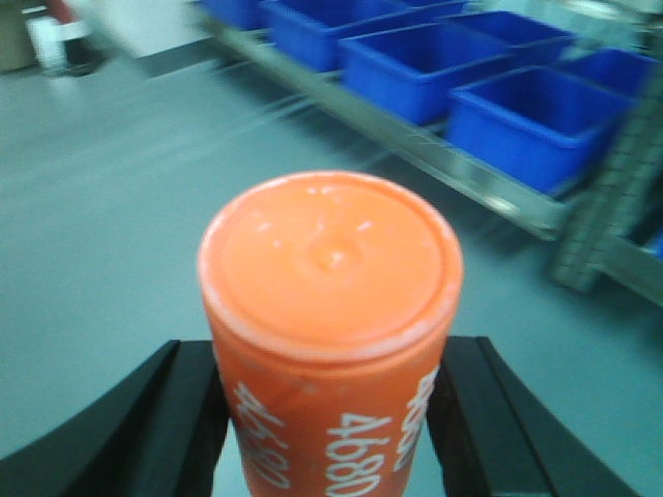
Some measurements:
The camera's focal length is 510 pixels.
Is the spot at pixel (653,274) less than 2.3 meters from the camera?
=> yes
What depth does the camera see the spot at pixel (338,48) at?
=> 1.83 meters
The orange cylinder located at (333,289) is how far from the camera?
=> 0.09 meters
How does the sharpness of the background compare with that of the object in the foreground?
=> The background is blurry, while the foreground object is in sharper focus.
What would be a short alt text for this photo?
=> Orange cylinder held by a dark gripper
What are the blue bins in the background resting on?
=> A metal rack
